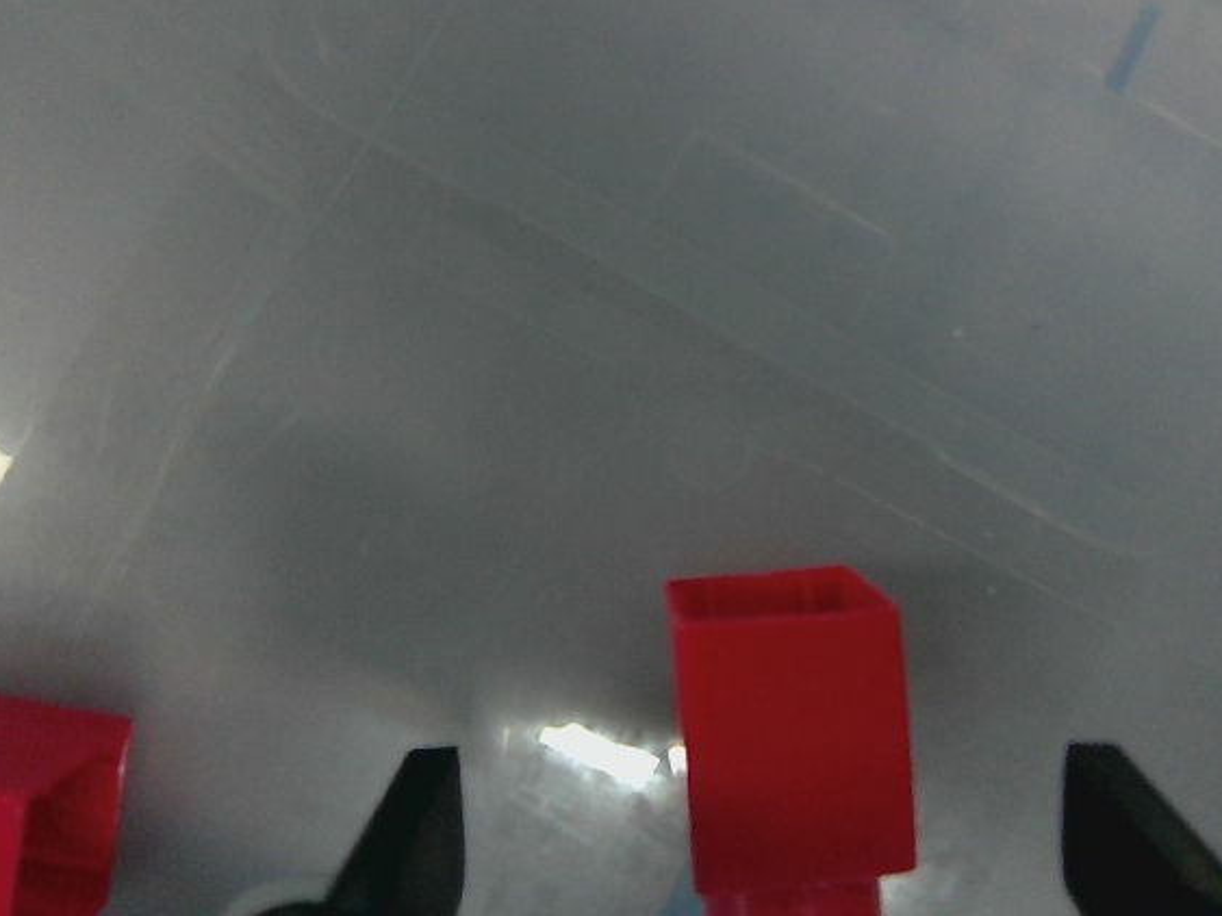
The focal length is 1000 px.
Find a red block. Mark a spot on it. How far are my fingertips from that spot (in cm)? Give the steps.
Where the fingertips would meet: pixel (766, 759), depth ≈ 16.0 cm
Red block: pixel (786, 656), depth ≈ 13.8 cm
Forward = object depth − fingertip depth = 13.8 − 16.0 = -2.2 cm
Right of the fingertips ≈ 0.1 cm
Down from the fingertips ≈ -2.2 cm
Distance = √(forward² + right² + down²) = √((-2.2)² + 0.1² + (-2.2)²) = 3.1 cm
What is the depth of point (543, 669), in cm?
16.5
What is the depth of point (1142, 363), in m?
0.173
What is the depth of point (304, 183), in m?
0.159
